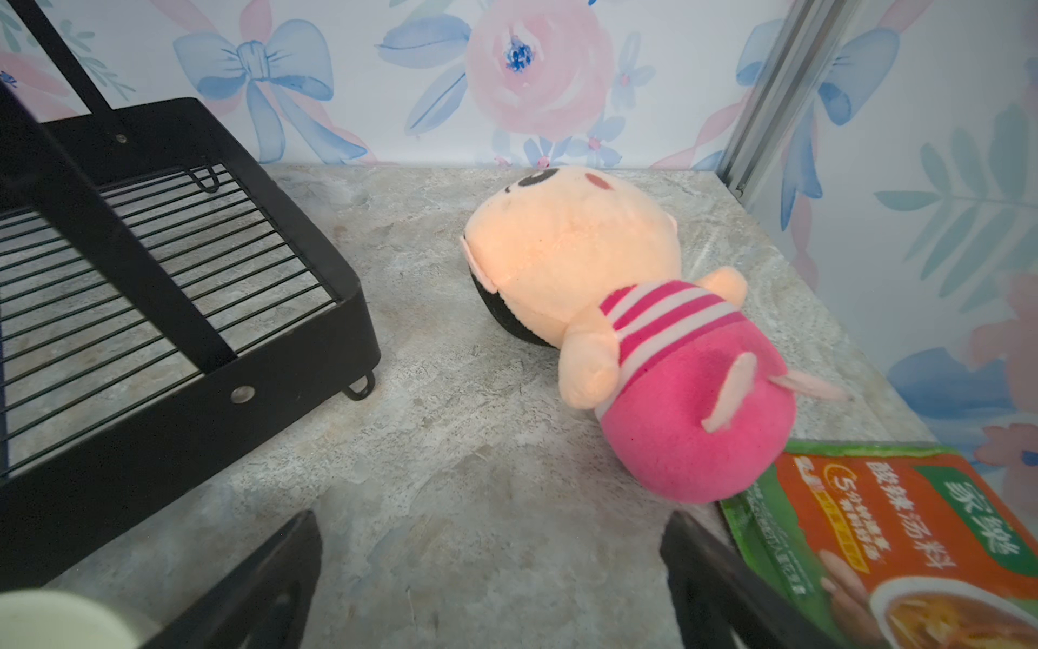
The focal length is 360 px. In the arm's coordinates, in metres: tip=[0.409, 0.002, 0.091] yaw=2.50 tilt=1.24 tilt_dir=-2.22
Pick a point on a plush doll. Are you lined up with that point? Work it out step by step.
Plush doll: pixel (590, 269)
Where the gripper would land if lowered vertically: (493, 597)
Gap right in the picture ≈ 0.042 m
Gap up in the picture ≈ 0.108 m
Picture right, in the arm's axes = (cos(yaw), sin(yaw)) = (cos(2.50), sin(2.50)) = (-0.801, 0.598)
Picture up, in the arm's axes = (-sin(yaw), cos(yaw)) = (-0.598, -0.801)
Move = gap right * picture right + gap up * picture up = 0.042 * (-0.801, 0.598) + 0.108 * (-0.598, -0.801) = (-0.098, -0.061) m
Target = tip + move = (0.409, 0.002) + (-0.098, -0.061) = (0.311, -0.059) m
Length of the move = sqrt((-0.098)^2 + (-0.061)^2) = 0.115 m
Lined up (within 0.02 m)? 0.115 >= 0.02, so no
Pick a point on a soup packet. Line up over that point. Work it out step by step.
Soup packet: pixel (898, 534)
Where the gripper would land if lowered vertically: (493, 597)
Gap right in the picture ≈ 0.183 m
Gap up in the picture ≈ 0.024 m
Picture right, in the arm's axes = (cos(yaw), sin(yaw)) = (cos(2.50), sin(2.50)) = (-0.801, 0.598)
Picture up, in the arm's axes = (-sin(yaw), cos(yaw)) = (-0.598, -0.801)
Move = gap right * picture right + gap up * picture up = 0.183 * (-0.801, 0.598) + 0.024 * (-0.598, -0.801) = (-0.161, 0.090) m
Target = tip + move = (0.409, 0.002) + (-0.161, 0.090) = (0.248, 0.092) m
Length of the move = sqrt((-0.161)^2 + 0.090^2) = 0.184 m
Lined up to begin with (within 0.02 m)? 0.184 >= 0.02, so no
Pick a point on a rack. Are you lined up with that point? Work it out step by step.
Rack: pixel (225, 428)
Where the gripper would land if lowered vertically: (493, 597)
Gap right in the picture ≈ -0.115 m
Gap up in the picture ≈ 0.047 m
Picture right, in the arm's axes = (cos(yaw), sin(yaw)) = (cos(2.50), sin(2.50)) = (-0.801, 0.598)
Picture up, in the arm's axes = (-sin(yaw), cos(yaw)) = (-0.598, -0.801)
Move = gap right * picture right + gap up * picture up = -0.115 * (-0.801, 0.598) + 0.047 * (-0.598, -0.801) = (0.064, -0.106) m
Target = tip + move = (0.409, 0.002) + (0.064, -0.106) = (0.473, -0.104) m
Length of the move = sqrt(0.064^2 + (-0.106)^2) = 0.124 m
Lined up (within 0.02 m)? 0.124 >= 0.02, so no
